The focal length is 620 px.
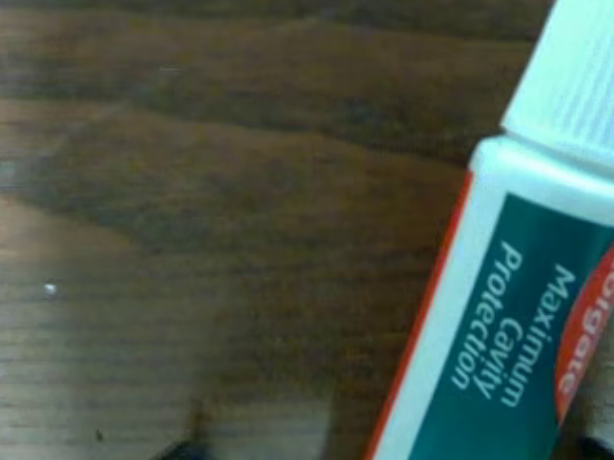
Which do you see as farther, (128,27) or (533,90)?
(128,27)

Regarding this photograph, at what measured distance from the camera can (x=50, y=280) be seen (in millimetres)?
95

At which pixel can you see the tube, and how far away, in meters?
[527, 310], 0.067 meters

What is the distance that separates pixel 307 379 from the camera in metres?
0.09

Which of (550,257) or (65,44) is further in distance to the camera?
(65,44)

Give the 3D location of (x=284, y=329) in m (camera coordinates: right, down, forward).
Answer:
(-0.003, 0.015, 0.093)

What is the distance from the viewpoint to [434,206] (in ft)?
0.28

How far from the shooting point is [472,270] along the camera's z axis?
69 millimetres

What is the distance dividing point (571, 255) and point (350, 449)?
0.05m

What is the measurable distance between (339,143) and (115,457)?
0.06m

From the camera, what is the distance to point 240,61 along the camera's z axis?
85mm

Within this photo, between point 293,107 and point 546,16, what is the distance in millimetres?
35

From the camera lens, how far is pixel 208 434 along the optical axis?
9.8cm

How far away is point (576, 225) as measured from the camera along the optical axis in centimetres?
6.4

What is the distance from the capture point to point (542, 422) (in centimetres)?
7.1

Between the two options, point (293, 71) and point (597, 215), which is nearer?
point (597, 215)

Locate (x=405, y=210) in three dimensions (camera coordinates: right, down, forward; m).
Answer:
(0.014, -0.003, 0.086)
